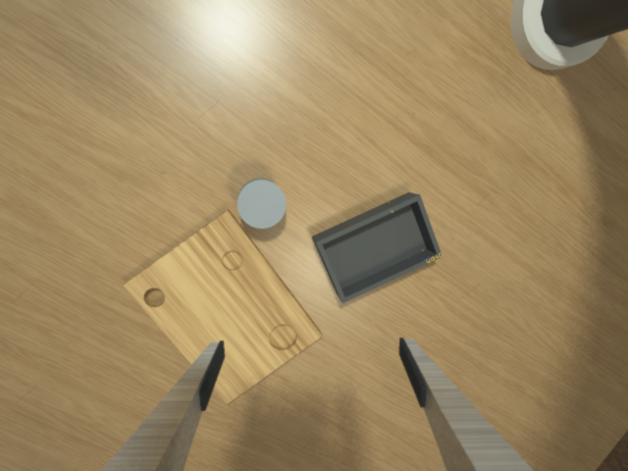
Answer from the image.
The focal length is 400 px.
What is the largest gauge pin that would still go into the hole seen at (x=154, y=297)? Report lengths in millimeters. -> 18 millimetres.
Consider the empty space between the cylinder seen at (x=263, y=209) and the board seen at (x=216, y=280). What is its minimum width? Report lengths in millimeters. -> 8 millimetres.
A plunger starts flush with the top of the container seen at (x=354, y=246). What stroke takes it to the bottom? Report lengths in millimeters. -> 22 millimetres.
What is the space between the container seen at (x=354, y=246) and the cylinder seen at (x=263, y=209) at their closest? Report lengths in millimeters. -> 38 millimetres.
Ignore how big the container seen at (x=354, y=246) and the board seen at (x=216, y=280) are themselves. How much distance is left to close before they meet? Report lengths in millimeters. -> 34 millimetres.
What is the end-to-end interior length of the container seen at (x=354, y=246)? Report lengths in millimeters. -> 93 millimetres.
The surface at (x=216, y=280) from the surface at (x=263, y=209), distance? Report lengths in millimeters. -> 82 millimetres.
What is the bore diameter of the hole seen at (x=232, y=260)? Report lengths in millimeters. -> 18 millimetres.
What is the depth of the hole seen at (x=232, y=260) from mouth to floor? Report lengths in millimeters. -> 4 millimetres.
